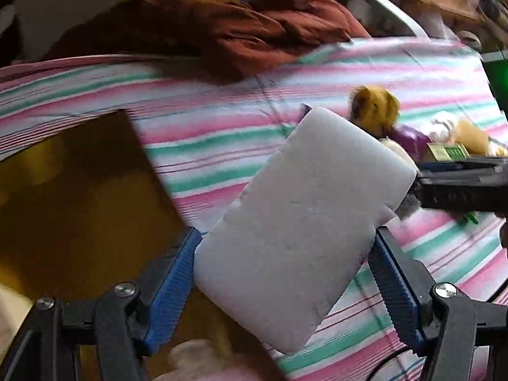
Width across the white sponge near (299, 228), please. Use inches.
I'd estimate 2 inches.
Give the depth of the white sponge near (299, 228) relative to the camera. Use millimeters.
Around 116 millimeters.
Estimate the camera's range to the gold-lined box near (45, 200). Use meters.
Around 0.22 meters.
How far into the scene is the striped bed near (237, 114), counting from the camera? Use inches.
Somewhere near 13 inches.
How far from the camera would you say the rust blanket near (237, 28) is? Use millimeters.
It's 371 millimeters away.
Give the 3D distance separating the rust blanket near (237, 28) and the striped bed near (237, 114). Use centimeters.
My estimate is 13 centimeters.
